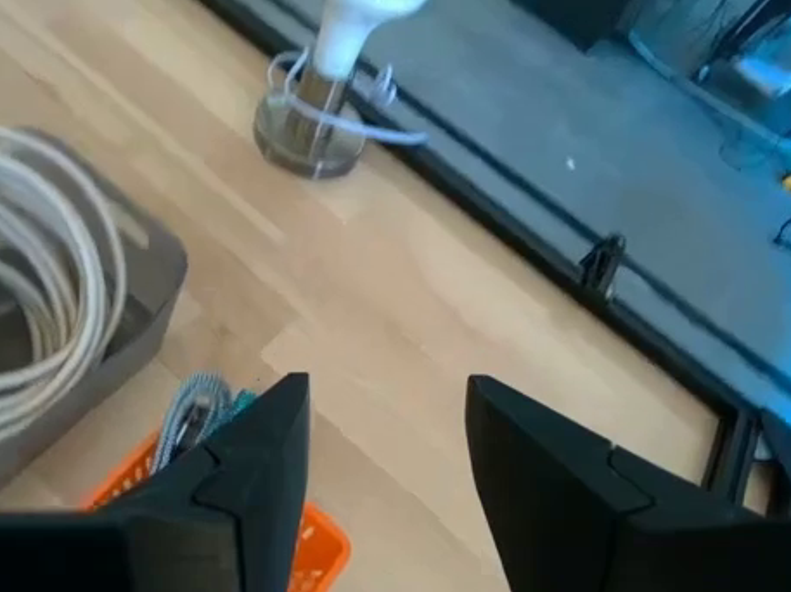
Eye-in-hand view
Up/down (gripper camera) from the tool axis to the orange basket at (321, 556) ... Down.
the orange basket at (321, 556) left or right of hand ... Left.
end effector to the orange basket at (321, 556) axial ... 12 centimetres.
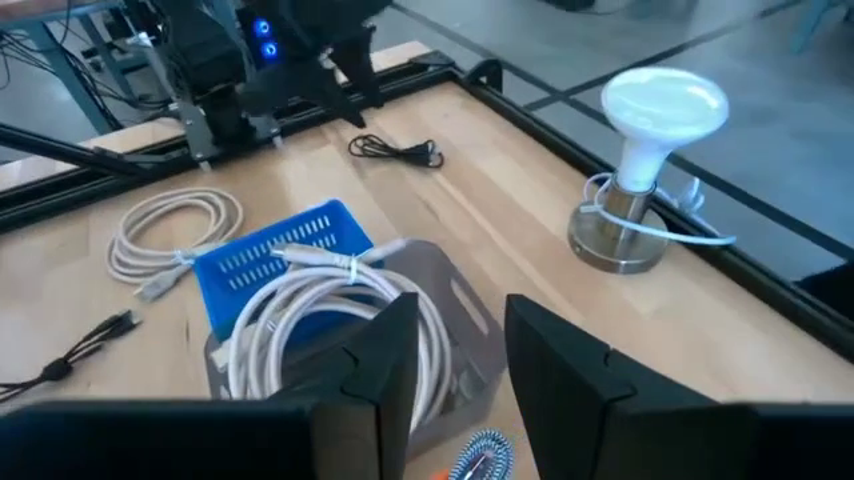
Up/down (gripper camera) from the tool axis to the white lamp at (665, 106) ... Up.
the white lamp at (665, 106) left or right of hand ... Right.
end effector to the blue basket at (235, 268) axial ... 30 centimetres.
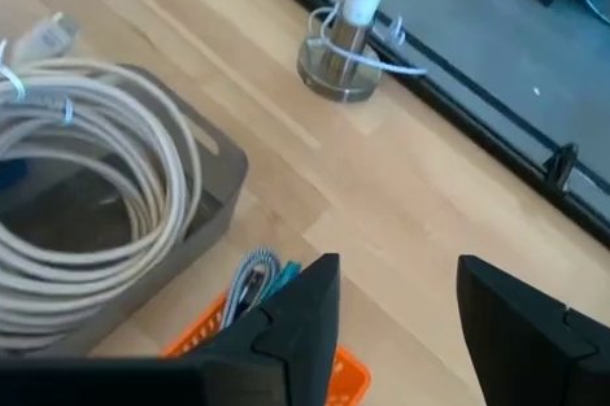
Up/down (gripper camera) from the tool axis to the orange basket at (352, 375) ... Down.
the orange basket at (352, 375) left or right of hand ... Left.
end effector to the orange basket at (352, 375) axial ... 12 centimetres.
